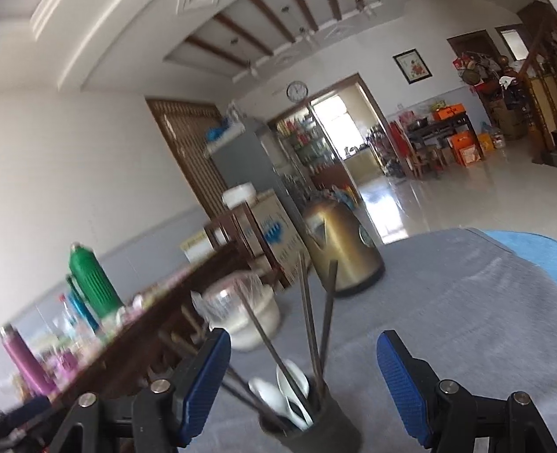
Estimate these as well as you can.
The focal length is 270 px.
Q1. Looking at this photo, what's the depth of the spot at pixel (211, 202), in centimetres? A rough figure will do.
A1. 281 centimetres or so.

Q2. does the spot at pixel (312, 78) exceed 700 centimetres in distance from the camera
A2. no

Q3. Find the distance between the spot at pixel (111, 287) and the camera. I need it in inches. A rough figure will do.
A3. Approximately 34 inches.

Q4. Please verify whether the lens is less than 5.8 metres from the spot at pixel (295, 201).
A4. yes

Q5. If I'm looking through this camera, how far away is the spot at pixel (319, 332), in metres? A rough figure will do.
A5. Around 0.49 metres.

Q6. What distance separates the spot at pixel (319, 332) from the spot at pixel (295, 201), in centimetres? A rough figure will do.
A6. About 261 centimetres, straight-line.

